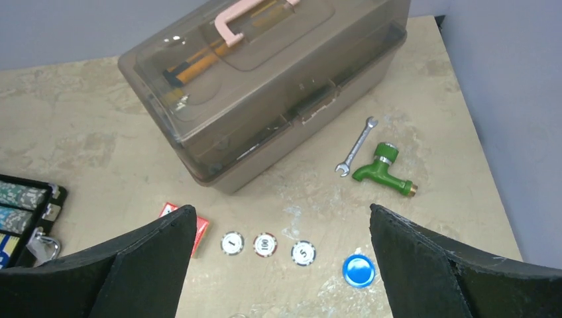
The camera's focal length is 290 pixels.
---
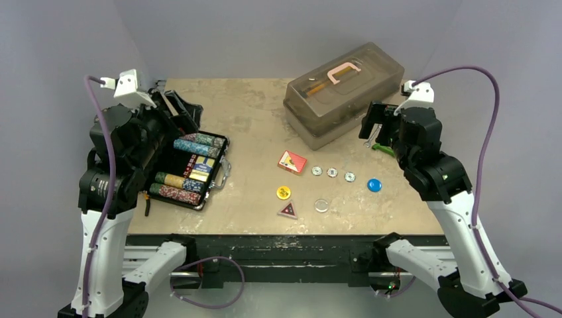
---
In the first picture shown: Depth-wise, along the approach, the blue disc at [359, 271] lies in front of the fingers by 103 millimetres.
